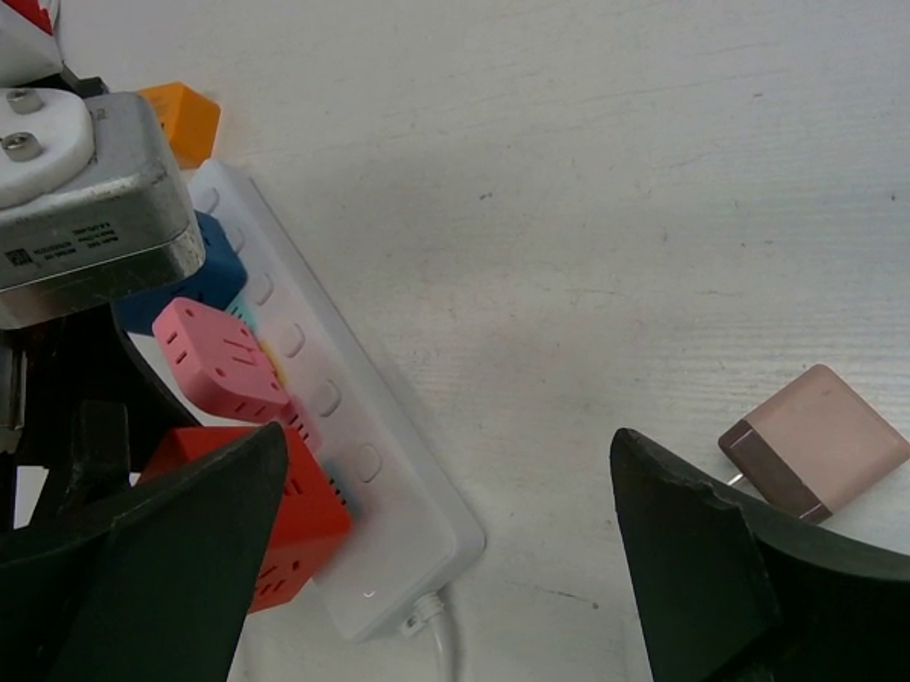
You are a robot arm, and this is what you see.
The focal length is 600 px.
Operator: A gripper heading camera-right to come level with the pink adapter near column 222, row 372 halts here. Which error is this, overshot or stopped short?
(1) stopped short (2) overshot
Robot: 2
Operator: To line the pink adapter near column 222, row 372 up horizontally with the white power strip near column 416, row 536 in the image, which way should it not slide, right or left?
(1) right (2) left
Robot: 2
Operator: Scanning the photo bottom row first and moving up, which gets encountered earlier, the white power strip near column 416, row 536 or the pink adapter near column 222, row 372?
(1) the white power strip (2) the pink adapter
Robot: 1
